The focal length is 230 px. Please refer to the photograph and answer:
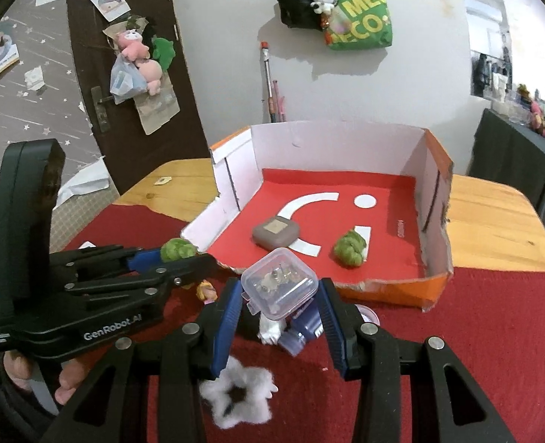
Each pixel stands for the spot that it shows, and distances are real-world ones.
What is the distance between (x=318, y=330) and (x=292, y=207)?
7.89 inches

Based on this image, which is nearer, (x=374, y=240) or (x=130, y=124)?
(x=374, y=240)

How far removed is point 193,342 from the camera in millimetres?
69

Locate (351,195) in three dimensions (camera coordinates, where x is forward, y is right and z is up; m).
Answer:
(0.334, 0.119, 0.039)

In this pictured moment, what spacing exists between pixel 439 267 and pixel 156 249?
0.245m

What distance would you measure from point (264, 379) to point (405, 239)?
0.701 feet

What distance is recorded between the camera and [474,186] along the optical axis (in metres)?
0.308

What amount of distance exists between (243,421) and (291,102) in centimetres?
138.6

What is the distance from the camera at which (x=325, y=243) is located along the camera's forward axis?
0.876 feet

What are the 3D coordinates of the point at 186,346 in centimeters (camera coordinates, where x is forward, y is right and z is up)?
(6.5, -2.9, -4.2)

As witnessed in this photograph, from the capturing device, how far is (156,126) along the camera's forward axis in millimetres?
1192

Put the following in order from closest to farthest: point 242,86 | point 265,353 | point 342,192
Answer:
point 265,353, point 342,192, point 242,86

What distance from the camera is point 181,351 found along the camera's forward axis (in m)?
0.063

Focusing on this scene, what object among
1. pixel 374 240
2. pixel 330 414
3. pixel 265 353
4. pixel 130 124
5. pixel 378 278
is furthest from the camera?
pixel 130 124

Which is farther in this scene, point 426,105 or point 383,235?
point 426,105

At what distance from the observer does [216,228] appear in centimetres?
31.0

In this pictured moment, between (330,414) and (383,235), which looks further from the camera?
(383,235)

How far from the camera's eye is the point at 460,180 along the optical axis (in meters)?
0.328

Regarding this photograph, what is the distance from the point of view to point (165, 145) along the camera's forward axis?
1.311 m

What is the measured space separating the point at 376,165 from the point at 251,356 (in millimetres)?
297

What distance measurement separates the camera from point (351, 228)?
0.916ft

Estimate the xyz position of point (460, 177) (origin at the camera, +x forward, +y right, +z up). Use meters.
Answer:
(0.336, 0.365, 0.089)

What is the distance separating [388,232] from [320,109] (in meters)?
1.133
